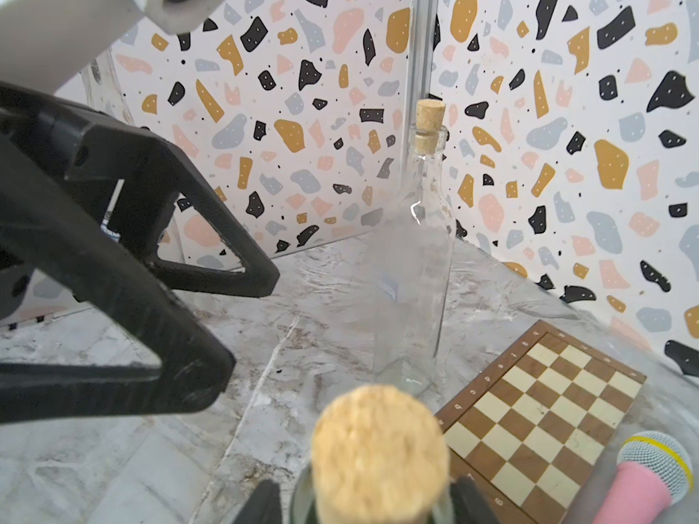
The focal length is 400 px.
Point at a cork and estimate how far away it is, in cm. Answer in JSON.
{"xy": [376, 500], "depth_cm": 6.3}
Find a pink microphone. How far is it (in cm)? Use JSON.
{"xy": [655, 472], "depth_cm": 31.7}
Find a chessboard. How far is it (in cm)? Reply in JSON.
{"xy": [531, 420], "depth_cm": 36.9}
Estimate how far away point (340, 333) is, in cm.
50.9
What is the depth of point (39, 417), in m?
0.089
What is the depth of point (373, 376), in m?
0.452
